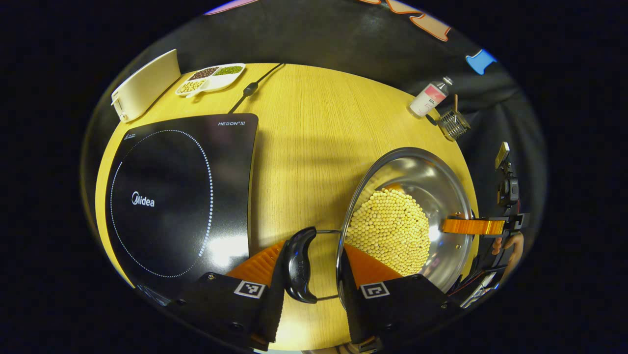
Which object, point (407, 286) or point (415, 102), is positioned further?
point (415, 102)

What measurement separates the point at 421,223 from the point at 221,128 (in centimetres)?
31.2

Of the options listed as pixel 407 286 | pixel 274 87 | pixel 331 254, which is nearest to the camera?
pixel 407 286

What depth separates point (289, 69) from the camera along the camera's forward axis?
0.29 metres

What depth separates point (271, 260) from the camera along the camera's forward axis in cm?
10.5

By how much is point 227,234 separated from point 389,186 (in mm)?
207

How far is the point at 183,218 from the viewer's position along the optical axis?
0.11 m

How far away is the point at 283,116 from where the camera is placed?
0.764 ft

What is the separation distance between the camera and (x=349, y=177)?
218mm

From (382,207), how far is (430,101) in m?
0.34

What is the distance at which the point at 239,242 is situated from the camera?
0.12 metres

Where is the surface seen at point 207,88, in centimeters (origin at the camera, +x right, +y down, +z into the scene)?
(-22.6, -22.1, 21.5)

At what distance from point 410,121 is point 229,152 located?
400mm

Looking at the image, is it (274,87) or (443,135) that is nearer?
(274,87)

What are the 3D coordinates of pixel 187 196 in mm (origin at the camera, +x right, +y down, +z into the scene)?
(-123, 17, 115)

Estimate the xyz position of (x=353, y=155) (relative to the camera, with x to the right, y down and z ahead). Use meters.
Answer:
(0.061, -0.045, 0.234)

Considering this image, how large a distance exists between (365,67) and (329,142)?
32.0 cm

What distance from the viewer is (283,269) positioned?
0.329 feet

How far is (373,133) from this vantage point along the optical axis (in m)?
0.26

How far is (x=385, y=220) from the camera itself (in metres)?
0.19

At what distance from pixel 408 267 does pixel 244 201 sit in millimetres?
240

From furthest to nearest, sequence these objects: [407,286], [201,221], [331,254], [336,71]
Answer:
[336,71] → [331,254] → [201,221] → [407,286]

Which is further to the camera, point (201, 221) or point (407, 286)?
point (201, 221)
